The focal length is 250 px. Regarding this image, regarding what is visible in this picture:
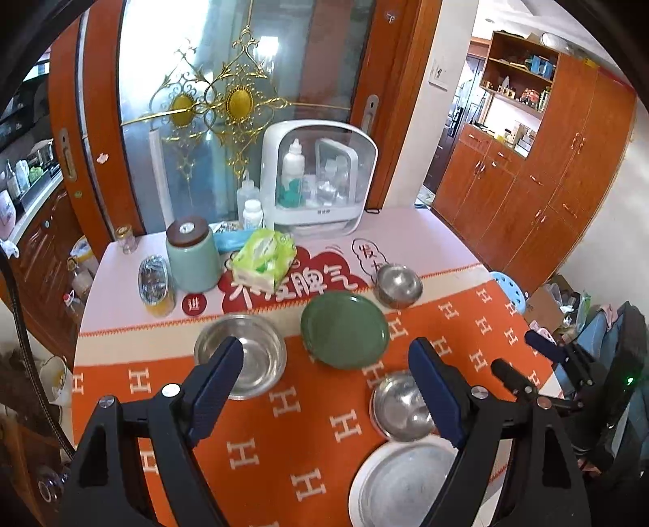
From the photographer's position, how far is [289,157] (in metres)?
0.501

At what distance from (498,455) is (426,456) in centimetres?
20.1

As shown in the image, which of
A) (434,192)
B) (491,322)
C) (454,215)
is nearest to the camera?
(491,322)

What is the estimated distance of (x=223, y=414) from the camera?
337 mm

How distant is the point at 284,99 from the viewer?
49.8 centimetres

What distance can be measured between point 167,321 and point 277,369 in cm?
25.4

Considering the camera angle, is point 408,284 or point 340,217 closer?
point 408,284

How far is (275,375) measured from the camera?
1.165 feet

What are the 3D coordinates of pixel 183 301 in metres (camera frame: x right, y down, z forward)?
(-0.293, 0.056, 0.466)

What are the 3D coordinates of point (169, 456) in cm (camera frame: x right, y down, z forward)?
(-4.2, 4.9, 4.5)

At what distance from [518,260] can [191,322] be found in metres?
2.152

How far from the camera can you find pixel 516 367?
0.471 m

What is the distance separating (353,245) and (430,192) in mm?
2599

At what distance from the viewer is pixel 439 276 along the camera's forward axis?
65.0 centimetres

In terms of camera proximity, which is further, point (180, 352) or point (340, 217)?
point (340, 217)

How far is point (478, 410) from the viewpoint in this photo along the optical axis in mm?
62

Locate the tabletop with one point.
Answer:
[111,380]

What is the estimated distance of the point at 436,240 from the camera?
775mm
